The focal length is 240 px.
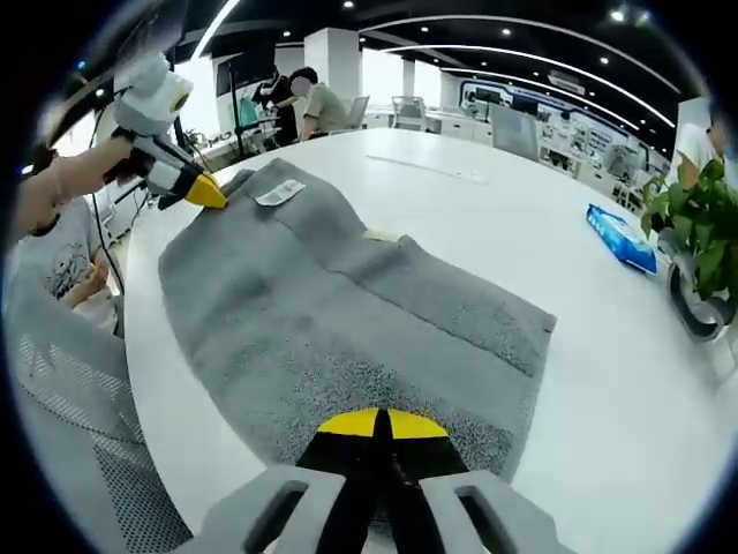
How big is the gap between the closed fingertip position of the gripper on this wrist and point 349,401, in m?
0.028

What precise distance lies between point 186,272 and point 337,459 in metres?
0.215

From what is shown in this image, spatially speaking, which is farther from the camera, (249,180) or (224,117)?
(224,117)

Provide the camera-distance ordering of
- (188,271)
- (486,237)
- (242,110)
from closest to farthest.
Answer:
(188,271), (486,237), (242,110)

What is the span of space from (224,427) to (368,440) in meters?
0.099

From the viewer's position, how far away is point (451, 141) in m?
0.796

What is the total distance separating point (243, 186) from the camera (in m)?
0.216

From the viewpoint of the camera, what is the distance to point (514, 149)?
1224 millimetres

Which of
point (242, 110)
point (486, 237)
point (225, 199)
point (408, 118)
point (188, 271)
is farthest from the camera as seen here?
point (408, 118)

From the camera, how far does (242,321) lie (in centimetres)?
15.4

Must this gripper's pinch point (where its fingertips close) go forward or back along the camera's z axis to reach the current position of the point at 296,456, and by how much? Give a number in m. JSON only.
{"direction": "back", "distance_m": 0.030}

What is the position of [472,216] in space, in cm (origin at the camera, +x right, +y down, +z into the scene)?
(12.4, -10.4, 29.3)

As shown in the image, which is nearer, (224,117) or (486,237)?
(486,237)

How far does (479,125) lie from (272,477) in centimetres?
291.8

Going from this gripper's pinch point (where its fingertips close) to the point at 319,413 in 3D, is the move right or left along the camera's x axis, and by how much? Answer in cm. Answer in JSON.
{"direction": "left", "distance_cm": 4.2}

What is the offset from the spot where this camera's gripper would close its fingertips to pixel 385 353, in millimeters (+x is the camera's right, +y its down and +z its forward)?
(-7, -22, 9)

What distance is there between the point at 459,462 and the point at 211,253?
9.33 inches

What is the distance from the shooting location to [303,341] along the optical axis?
14.4 centimetres

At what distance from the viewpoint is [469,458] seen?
0.310 feet

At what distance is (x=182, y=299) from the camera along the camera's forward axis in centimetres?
16.4

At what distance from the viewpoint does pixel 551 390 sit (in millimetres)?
124

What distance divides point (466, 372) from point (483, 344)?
24 mm

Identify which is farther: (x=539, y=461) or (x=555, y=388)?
(x=555, y=388)

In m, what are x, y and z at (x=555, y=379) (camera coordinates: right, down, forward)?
(0.122, 0.058, 0.129)

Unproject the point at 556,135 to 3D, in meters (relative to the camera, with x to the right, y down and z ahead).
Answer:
(2.163, -1.944, 1.878)

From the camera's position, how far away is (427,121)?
2287 mm

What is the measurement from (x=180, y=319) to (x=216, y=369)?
72 mm
